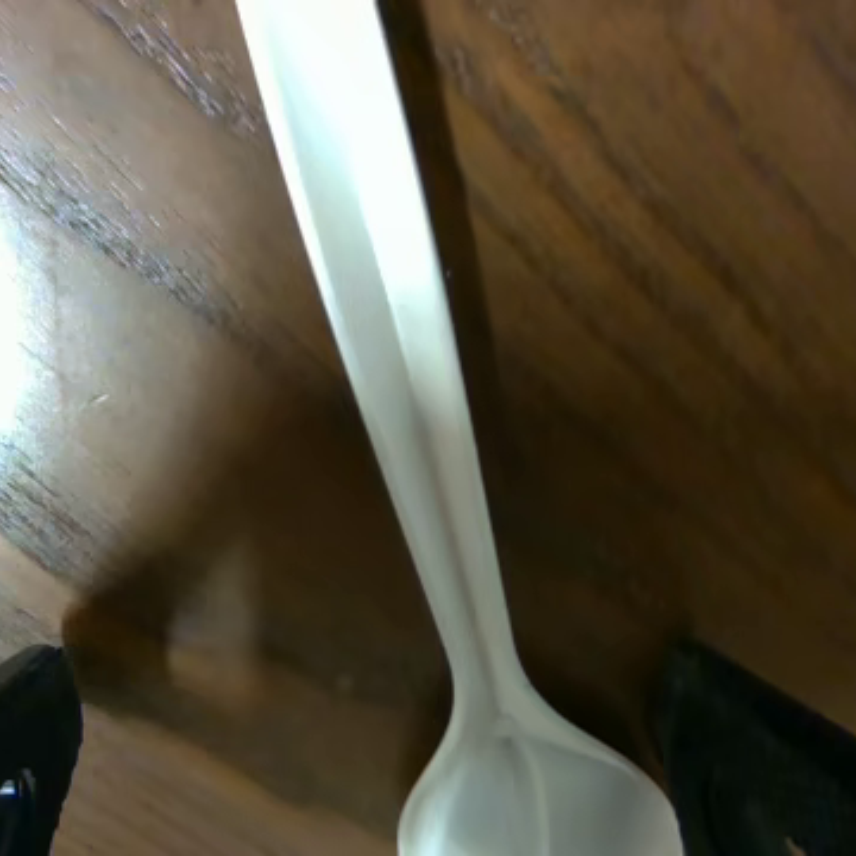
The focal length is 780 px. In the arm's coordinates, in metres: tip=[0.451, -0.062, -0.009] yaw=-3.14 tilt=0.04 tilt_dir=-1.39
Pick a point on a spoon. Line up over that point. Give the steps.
Spoon: at (526, 788)
Spot straight below the gripper: (350, 679)
Gap right in the picture ≈ 0.023 m
Gap up in the picture ≈ -0.015 m
Picture right, in the arm's axes = (cos(yaw), sin(yaw)) = (cos(-3.14), sin(-3.14)) = (-1.000, -0.002)
Picture up, in the arm's axes = (-sin(yaw), cos(yaw)) = (0.002, -1.000)
Move = gap right × picture right + gap up × picture up = 0.023 × (-1.000, -0.002) + (-0.015) × (0.002, -1.000) = (-0.023, 0.015) m
New position = tip + move = (0.451, -0.062) + (-0.023, 0.015) = (0.428, -0.047) m
Length of the move = √((-0.023)² + 0.015²) = 0.027 m
Already lined up (within 0.02 m)? 0.027 ≥ 0.02, so no
